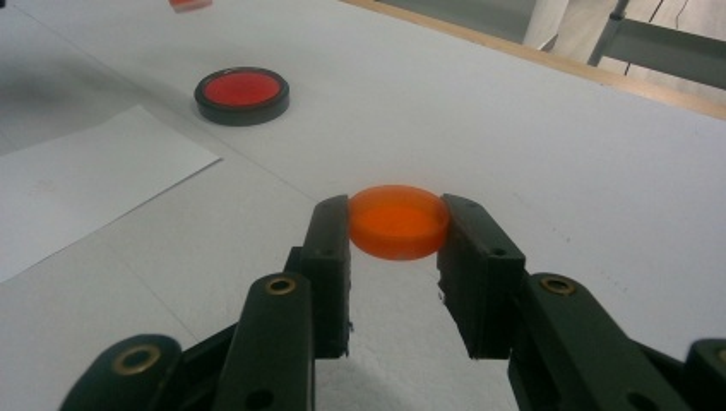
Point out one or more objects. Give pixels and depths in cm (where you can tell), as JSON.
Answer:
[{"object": "flat orange disc", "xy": [398, 223]}, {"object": "paper", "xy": [77, 184], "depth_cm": 21.2}]

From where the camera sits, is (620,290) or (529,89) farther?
(529,89)

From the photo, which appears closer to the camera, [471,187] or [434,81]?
[471,187]

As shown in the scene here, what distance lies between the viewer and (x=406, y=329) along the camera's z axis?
16.0 cm

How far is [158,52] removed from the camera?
13.45 inches

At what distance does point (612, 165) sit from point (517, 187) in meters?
0.081

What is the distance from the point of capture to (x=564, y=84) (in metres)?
0.341

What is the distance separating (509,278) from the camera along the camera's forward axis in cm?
7.0

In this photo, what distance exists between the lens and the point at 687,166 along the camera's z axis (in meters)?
0.260

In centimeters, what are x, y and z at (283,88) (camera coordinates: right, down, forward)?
(-5.9, -8.8, 28.0)

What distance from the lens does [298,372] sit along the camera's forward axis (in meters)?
0.048

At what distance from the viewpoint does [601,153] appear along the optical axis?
0.871 feet

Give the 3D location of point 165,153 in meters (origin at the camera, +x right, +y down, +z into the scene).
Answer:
(-0.125, -0.033, 0.236)

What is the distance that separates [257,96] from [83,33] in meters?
0.230

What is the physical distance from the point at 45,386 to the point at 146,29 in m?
0.358

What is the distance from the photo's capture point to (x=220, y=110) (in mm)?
256

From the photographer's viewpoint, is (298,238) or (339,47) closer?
(298,238)

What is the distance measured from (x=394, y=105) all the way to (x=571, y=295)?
0.824 feet
